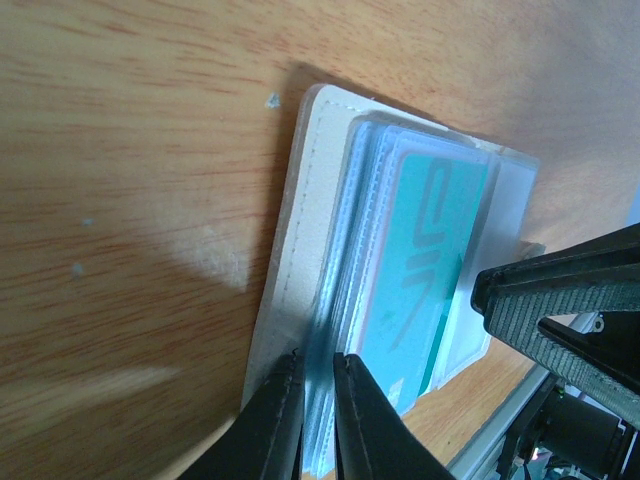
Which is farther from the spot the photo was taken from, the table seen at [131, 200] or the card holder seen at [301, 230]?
the card holder

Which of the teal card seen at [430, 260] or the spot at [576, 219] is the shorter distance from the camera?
the teal card seen at [430, 260]

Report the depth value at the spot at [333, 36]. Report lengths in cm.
8.0 cm

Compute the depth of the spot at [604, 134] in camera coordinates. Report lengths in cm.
28.6 cm

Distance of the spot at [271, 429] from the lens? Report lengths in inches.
2.4 in

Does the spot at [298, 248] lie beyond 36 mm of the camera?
yes

